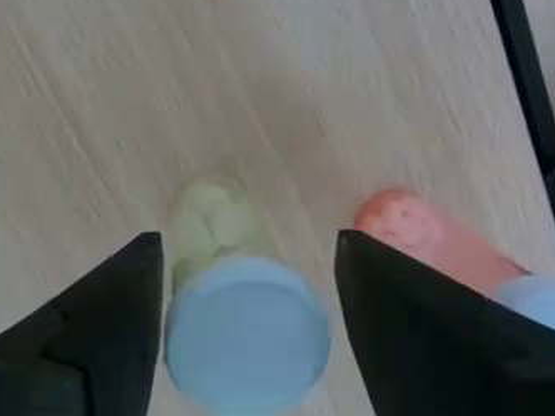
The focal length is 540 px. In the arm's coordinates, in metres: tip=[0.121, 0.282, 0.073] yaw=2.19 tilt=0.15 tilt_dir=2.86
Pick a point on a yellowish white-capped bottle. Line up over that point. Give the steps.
Yellowish white-capped bottle: at (234, 316)
Where the gripper would land: (248, 256)
Offset right in the image ≈ -0.007 m
Offset up in the image ≈ 0.002 m
Image right, in the arm's axes = (cos(yaw), sin(yaw)) = (cos(2.19), sin(2.19)) = (-0.580, 0.814)
Image up, in the arm's axes = (-sin(yaw), cos(yaw)) = (-0.814, -0.580)
Move = offset right × image right + offset up × image up = -0.007 × (-0.580, 0.814) + 0.002 × (-0.814, -0.580) = (0.002, -0.007) m
New position = tip + move = (0.121, 0.282) + (0.002, -0.007) = (0.123, 0.275) m
Length of the move = √(0.002² + (-0.007)²) = 0.007 m
Lined up to begin with (within 0.02 m)? 0.007 < 0.02, so yes
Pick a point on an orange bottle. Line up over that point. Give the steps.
Orange bottle: at (445, 249)
Where the gripper would land: (248, 256)
Offset right in the image ≈ 0.059 m
Offset up in the image ≈ -0.012 m
Image right, in the arm's axes = (cos(yaw), sin(yaw)) = (cos(2.19), sin(2.19)) = (-0.580, 0.814)
Image up, in the arm's axes = (-sin(yaw), cos(yaw)) = (-0.814, -0.580)
Move = offset right × image right + offset up × image up = 0.059 × (-0.580, 0.814) + (-0.012) × (-0.814, -0.580) = (-0.024, 0.055) m
New position = tip + move = (0.121, 0.282) + (-0.024, 0.055) = (0.097, 0.337) m
Length of the move = √((-0.024)² + 0.055²) = 0.060 m
Lined up to begin with (within 0.02 m)? 0.060 ≥ 0.02, so no
